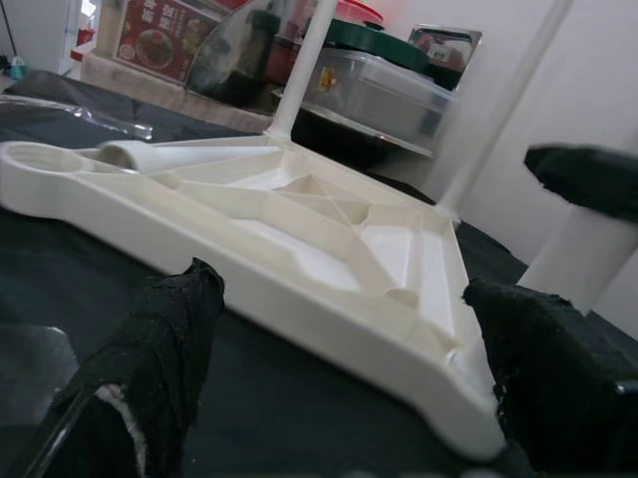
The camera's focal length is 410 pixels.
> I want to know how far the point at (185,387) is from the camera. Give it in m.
About 0.074 m
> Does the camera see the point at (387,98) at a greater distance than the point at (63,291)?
Yes
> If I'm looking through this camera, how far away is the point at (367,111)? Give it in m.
About 0.746 m
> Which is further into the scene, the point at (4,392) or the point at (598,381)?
The point at (4,392)
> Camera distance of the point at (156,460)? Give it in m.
About 0.065 m
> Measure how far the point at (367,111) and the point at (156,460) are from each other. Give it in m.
About 0.742 m
